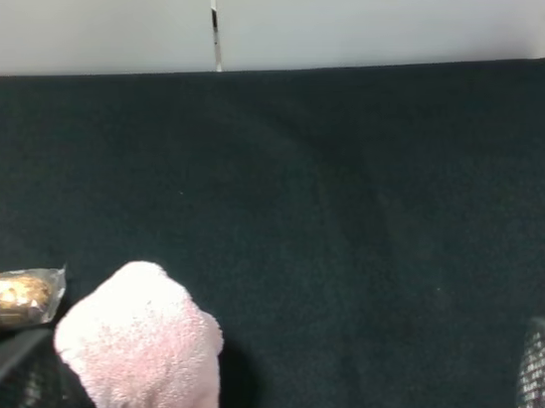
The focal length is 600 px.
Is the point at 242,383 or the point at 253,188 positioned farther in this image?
the point at 253,188

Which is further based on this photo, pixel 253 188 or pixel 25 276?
pixel 253 188

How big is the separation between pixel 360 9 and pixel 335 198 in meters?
0.248

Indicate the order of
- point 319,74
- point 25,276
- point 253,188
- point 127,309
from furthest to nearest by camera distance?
point 319,74 → point 253,188 → point 25,276 → point 127,309

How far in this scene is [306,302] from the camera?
45.5cm

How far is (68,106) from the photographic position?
24.35 inches

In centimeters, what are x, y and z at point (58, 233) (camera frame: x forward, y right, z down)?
(50.0, -17.6, 2.5)

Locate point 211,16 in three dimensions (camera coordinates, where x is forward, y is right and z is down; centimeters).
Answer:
(65.4, -6.5, -20.1)

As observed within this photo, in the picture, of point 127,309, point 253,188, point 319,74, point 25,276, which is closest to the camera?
point 127,309

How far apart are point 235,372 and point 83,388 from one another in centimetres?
11.1

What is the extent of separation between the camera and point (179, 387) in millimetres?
351

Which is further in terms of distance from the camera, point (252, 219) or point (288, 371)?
point (252, 219)

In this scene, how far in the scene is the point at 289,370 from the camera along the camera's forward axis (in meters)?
0.415

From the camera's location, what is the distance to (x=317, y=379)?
411 millimetres

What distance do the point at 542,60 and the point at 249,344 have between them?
0.484 metres

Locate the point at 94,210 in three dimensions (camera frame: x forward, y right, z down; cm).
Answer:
(51.9, -15.2, 0.6)

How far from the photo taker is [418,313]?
1.474 feet

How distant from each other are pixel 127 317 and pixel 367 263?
0.672 ft

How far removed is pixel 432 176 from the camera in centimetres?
55.3

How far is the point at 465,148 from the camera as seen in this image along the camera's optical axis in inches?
22.82

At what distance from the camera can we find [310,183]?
54.5 cm

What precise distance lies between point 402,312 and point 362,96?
0.268m

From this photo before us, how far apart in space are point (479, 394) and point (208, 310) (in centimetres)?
19.7
